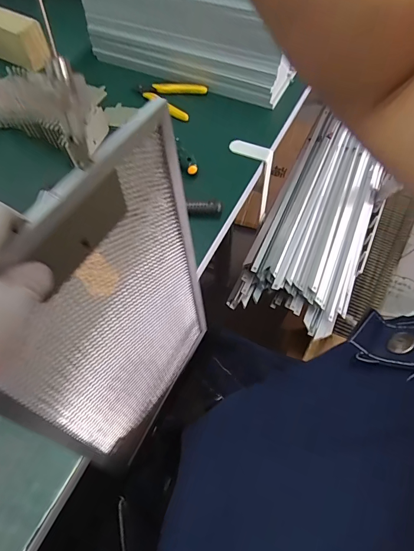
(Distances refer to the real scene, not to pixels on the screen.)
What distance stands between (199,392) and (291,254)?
24.9 centimetres

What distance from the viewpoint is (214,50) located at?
21.78 inches

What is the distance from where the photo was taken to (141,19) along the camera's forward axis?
576 mm

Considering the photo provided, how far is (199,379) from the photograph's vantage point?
452mm

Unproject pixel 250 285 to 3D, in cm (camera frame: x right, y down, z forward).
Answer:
(7.3, 1.7, 61.8)

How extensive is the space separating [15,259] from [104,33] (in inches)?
23.31

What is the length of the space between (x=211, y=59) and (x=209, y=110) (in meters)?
0.085

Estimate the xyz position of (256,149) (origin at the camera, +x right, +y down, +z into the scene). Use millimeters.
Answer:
(71, -180, 526)

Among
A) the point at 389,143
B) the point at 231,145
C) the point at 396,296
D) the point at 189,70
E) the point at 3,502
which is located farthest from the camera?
the point at 396,296

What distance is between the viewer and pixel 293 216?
522 millimetres

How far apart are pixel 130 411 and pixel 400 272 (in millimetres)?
785

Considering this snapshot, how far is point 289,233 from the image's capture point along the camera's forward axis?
54.0cm

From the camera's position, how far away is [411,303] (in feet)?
2.451

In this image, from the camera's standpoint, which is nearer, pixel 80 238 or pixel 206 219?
pixel 80 238

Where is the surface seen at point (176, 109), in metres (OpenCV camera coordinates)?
(-0.046, -0.252, 0.562)

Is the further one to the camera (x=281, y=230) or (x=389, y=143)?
(x=281, y=230)

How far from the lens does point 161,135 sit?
25.9 cm

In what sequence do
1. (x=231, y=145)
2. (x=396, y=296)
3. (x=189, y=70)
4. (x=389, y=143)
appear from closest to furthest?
1. (x=389, y=143)
2. (x=231, y=145)
3. (x=189, y=70)
4. (x=396, y=296)

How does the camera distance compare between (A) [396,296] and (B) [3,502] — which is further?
(A) [396,296]

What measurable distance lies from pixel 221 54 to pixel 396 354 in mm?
522

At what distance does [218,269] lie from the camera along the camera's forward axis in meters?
1.171

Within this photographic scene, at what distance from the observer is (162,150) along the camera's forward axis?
0.268 meters

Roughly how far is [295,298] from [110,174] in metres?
0.417
